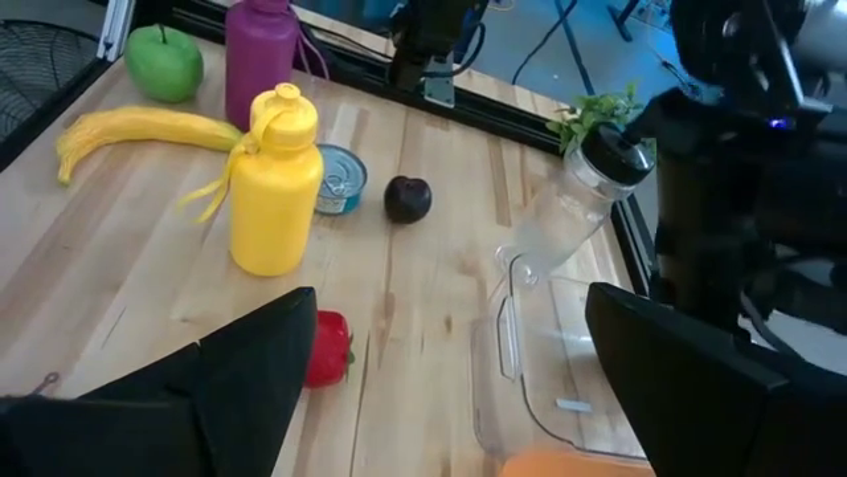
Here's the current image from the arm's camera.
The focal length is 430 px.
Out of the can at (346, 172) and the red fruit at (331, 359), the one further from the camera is the can.
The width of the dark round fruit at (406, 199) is 0.054 metres.
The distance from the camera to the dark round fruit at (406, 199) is 0.493 metres.
